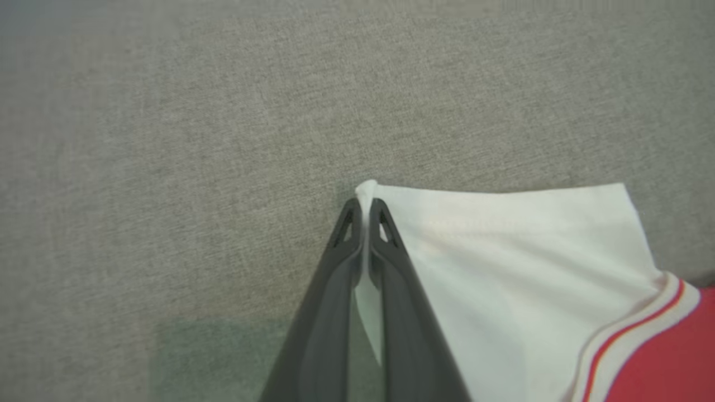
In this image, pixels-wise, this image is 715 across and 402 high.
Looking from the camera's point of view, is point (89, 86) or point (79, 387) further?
point (89, 86)

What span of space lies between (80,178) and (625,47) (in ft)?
0.953

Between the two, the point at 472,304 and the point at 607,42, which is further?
the point at 607,42

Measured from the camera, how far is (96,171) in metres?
0.119

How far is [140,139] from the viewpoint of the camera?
0.122m

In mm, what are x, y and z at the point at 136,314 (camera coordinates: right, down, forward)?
(-91, 51, 109)

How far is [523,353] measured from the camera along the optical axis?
11.4 cm

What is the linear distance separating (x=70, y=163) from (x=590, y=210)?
9.64 inches

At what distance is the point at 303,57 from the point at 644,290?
0.643ft

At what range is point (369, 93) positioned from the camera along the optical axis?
132mm

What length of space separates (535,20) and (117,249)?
0.237 meters

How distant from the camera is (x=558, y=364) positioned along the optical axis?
114 millimetres

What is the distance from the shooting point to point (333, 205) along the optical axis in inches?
4.74

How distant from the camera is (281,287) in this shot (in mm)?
113

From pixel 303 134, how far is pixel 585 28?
0.170 m

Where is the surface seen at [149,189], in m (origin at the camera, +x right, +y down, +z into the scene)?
(-0.091, -0.001, 0.118)

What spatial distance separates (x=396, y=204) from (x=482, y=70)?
0.275ft

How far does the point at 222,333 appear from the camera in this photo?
109mm

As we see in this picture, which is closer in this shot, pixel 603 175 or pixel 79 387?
pixel 79 387

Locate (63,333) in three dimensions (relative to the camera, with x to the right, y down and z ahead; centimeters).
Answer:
(-12.4, 6.0, 10.7)

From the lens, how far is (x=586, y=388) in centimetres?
11.1
